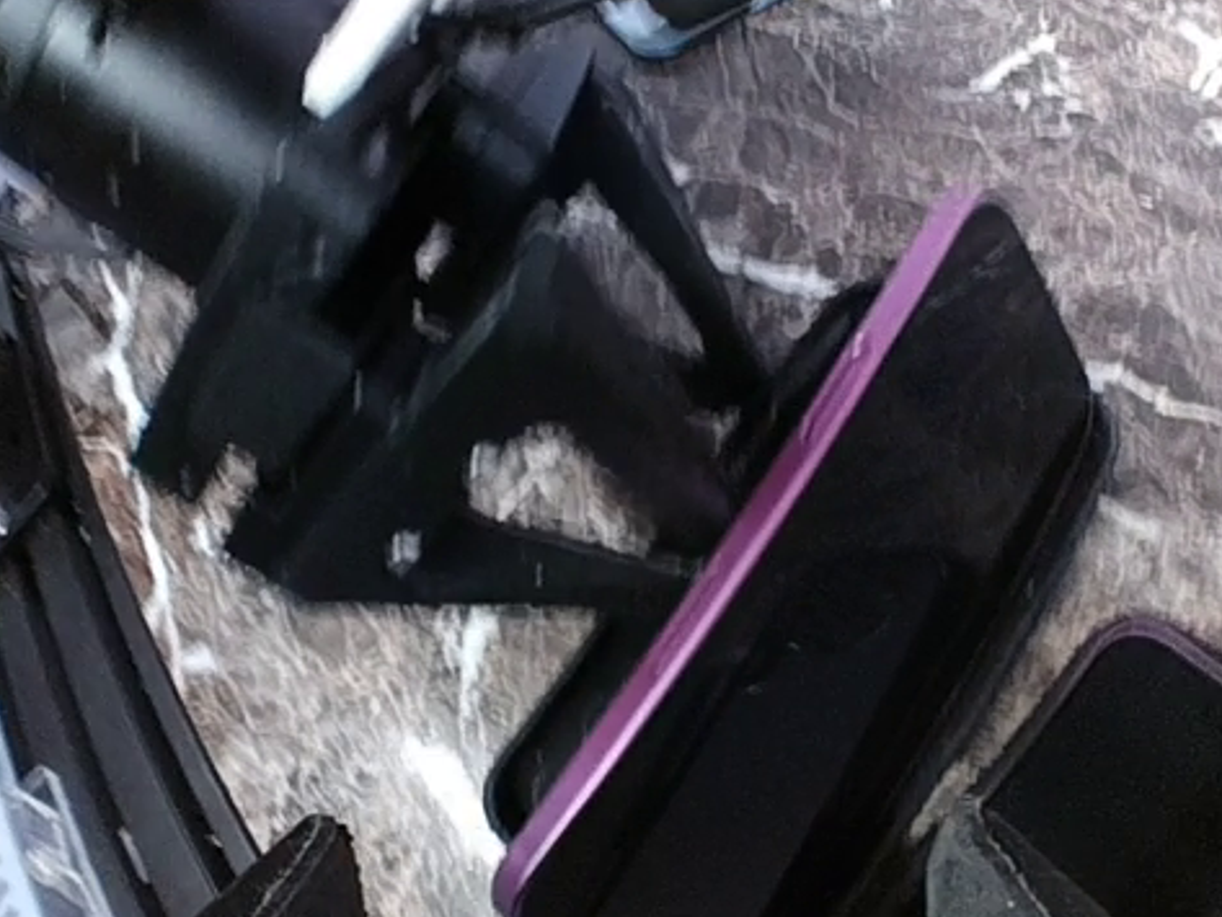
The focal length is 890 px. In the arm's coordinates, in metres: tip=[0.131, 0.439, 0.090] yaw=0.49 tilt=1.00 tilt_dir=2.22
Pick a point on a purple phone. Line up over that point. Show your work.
Purple phone: at (716, 814)
Spot straight below the gripper: (717, 874)
Offset right in the picture ≈ 0.001 m
Offset up in the picture ≈ 0.010 m
Picture right, in the arm's axes = (cos(yaw), sin(yaw)) = (cos(0.49), sin(0.49)) = (0.882, 0.471)
Picture up, in the arm's axes = (-sin(yaw), cos(yaw)) = (-0.471, 0.882)
Move = offset right · picture right + offset up · picture up = 0.001 · (0.882, 0.471) + 0.010 · (-0.471, 0.882) = (-0.004, 0.009) m
Target = tip + move = (0.131, 0.439) + (-0.004, 0.009) = (0.127, 0.448) m
Length of the move = √((-0.004)² + 0.009²) = 0.010 m
Lined up to begin with (within 0.02 m)? 0.010 < 0.02, so yes
